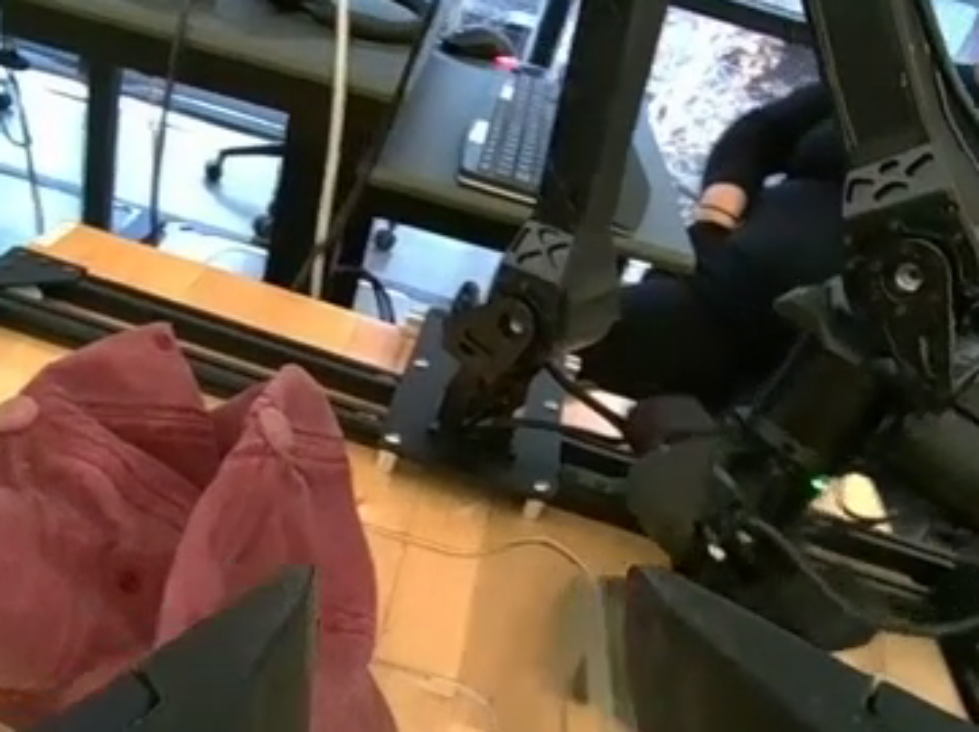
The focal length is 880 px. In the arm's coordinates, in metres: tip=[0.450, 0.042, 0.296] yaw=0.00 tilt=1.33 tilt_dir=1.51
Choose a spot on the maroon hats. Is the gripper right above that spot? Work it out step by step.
Maroon hats: pixel (150, 524)
Spot straight below the gripper: below the picture
Offset right in the picture ≈ -0.058 m
Offset up in the picture ≈ 0.162 m
Picture right, in the arm's axes = (cos(yaw), sin(yaw)) = (cos(0.00), sin(0.00)) = (1.000, 0.000)
Picture up, in the arm's axes = (-sin(yaw), cos(yaw)) = (0.000, 1.000)
Move = offset right × picture right + offset up × picture up = -0.058 × (1.000, 0.000) + 0.162 × (0.000, 1.000) = (-0.058, 0.162) m
Goal = tip + move = (0.450, 0.042) + (-0.058, 0.162) = (0.392, 0.204) m
Distance to move = √((-0.058)² + 0.162²) = 0.172 m
Lined up (within 0.02 m)? 0.172 ≥ 0.02, so no
